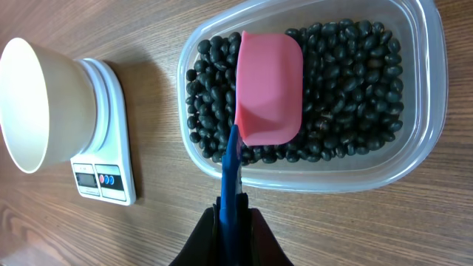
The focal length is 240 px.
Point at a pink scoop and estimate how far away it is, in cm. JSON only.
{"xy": [268, 117], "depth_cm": 13.2}
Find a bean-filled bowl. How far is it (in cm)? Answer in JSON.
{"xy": [363, 171], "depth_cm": 12.9}
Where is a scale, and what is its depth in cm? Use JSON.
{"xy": [100, 163], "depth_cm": 35.8}
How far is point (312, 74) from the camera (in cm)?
16.4
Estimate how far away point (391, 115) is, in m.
0.15
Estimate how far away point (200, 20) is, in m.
0.26
